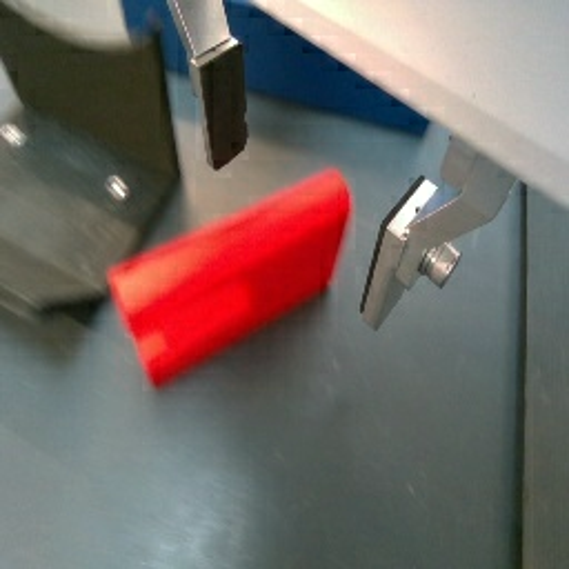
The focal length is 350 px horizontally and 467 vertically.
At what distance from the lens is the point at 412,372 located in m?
0.175

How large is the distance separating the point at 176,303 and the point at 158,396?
0.045 metres

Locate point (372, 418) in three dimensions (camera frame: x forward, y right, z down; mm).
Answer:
(164, 45, 48)

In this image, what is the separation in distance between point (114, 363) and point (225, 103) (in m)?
0.105

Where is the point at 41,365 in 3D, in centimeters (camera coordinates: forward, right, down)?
(16.2, -11.2, 2.9)

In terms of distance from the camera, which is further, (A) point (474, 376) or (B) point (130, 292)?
(A) point (474, 376)

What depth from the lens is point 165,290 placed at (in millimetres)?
130

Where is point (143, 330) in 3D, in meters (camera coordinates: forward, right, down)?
(0.134, -0.052, 0.013)

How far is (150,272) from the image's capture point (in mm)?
128

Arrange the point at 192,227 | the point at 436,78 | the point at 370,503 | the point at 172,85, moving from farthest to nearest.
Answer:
the point at 172,85 > the point at 192,227 > the point at 370,503 > the point at 436,78

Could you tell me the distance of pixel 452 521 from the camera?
14.7 centimetres

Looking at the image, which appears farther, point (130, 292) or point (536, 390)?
point (536, 390)

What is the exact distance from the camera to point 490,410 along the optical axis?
170mm

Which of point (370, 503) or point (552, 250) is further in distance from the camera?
point (552, 250)

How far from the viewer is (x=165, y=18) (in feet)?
0.790

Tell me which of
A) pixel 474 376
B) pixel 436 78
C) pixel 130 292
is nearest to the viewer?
pixel 436 78

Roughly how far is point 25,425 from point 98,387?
31 mm

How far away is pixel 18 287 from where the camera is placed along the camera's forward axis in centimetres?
14.0

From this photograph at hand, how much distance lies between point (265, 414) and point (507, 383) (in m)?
0.125

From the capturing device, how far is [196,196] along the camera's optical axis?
214mm

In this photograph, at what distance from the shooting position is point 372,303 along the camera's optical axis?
5.01 inches

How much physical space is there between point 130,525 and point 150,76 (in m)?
0.155

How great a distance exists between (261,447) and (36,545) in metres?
0.091
